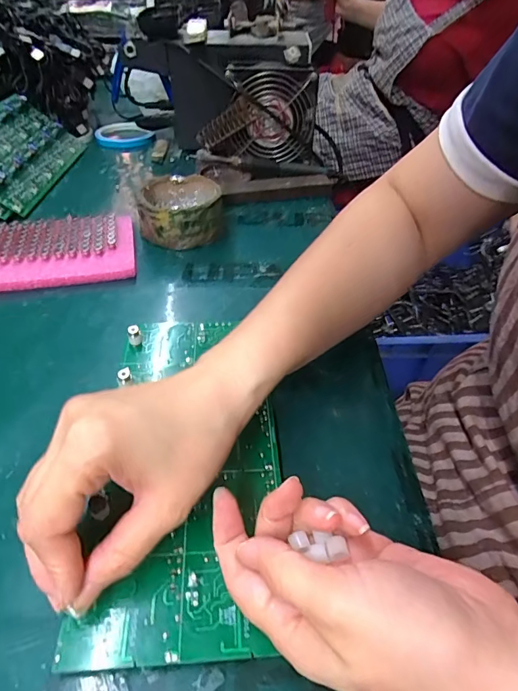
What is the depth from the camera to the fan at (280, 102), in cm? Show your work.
Edges: (276, 68), (276, 162)
Real size across the view ≈ 12.4 cm
Size in the image = 162 − 68 = 94 px
Focal length ≈ 430 px
Depth = focal length × real size / size in the image = 430 × 12.4 / 94 = 56.7 cm
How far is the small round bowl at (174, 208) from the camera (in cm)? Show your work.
Edges: (137, 212), (221, 212)
Real size across the view ≈ 9.0 cm
Size in the image = 221 − 137 = 84 px
Depth = focal length × real size / size in the image = 430 × 9.0 / 84 = 46.1 cm
